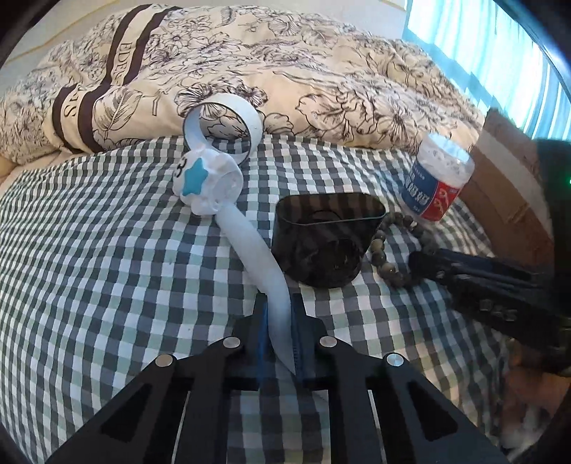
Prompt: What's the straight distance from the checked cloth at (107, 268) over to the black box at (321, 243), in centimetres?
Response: 15.3 centimetres

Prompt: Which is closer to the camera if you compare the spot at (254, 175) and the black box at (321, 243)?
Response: the black box at (321, 243)

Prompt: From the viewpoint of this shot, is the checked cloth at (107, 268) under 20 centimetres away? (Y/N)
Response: Y

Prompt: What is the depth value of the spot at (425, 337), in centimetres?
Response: 11.5 centimetres

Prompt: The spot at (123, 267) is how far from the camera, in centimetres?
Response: 13.1 centimetres

